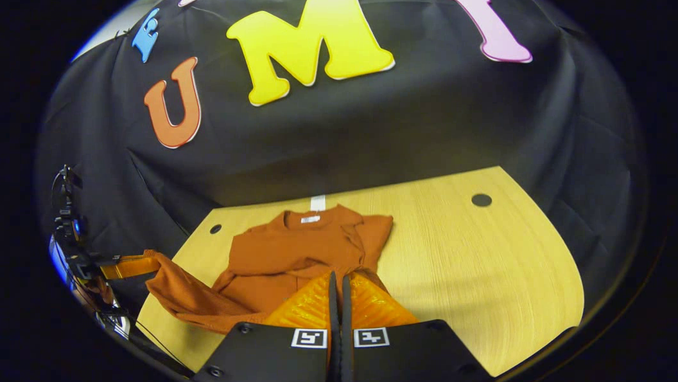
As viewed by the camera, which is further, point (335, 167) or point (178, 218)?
point (178, 218)

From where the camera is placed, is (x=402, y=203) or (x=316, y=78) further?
(x=402, y=203)

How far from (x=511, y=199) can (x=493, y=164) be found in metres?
0.158

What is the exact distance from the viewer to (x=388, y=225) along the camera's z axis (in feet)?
1.303

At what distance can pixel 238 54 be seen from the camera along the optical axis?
1.129ft

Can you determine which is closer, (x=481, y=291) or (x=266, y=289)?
(x=481, y=291)

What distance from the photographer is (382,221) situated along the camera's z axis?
406mm

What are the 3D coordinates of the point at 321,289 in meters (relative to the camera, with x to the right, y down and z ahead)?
(-0.011, 0.069, 0.114)

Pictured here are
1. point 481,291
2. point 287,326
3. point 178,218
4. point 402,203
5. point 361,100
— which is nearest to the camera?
point 287,326

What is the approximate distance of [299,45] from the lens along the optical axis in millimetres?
328

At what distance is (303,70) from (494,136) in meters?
0.506

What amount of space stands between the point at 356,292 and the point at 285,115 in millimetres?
442

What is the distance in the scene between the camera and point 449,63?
1.014 ft

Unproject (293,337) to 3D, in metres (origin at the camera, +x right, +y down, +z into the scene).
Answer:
(-0.018, 0.067, 0.061)

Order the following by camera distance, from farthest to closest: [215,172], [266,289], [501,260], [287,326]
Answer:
[215,172] > [266,289] > [501,260] > [287,326]

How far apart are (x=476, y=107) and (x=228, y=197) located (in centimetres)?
81.7

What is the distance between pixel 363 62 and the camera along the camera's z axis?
0.340 metres

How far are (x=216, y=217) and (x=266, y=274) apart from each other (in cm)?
47.6

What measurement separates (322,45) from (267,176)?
0.424 m

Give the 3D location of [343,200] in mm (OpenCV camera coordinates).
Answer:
(14, 30, 582)

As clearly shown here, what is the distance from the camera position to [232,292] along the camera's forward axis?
13.26 inches

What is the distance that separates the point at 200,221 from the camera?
0.768 meters

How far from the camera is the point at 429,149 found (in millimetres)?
470
